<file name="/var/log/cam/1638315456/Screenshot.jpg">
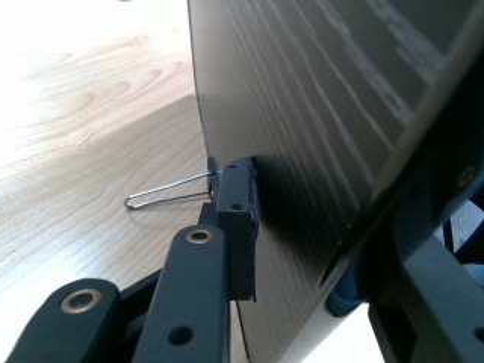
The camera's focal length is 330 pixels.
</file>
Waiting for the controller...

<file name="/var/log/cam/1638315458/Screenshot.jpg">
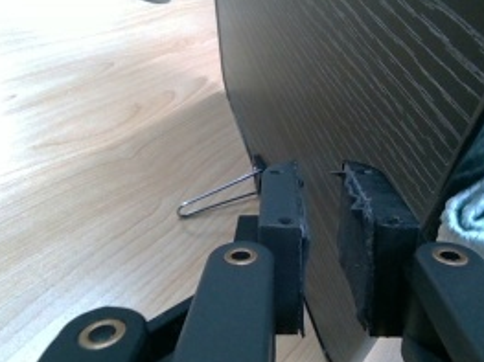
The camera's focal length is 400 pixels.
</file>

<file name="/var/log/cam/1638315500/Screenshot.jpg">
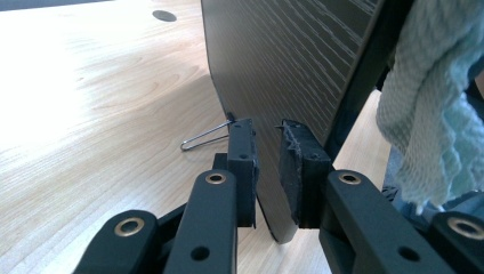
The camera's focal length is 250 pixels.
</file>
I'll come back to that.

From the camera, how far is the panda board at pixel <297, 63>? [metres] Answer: 0.11 m.
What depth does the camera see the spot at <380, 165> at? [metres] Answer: 0.40 m.
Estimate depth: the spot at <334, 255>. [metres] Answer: 0.07 m.
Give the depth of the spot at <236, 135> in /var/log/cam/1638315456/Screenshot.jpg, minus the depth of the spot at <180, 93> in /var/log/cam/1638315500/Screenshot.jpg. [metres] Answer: -0.19 m.
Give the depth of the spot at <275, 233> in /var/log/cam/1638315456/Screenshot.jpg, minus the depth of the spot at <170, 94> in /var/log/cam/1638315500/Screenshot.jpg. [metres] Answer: -0.25 m.
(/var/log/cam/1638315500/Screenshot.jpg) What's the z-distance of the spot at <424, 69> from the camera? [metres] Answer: 0.08 m.
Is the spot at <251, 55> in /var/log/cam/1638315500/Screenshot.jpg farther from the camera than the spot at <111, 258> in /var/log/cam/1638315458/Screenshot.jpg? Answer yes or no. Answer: No.
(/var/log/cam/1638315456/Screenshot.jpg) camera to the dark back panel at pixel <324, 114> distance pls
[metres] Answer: 0.07 m.
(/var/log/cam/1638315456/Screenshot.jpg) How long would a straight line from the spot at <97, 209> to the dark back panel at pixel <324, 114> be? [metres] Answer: 0.22 m.
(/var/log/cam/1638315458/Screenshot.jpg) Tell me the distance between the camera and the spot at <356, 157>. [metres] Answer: 0.15 m.
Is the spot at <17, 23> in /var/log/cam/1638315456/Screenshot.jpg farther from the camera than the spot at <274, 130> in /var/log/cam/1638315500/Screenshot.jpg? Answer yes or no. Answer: Yes.
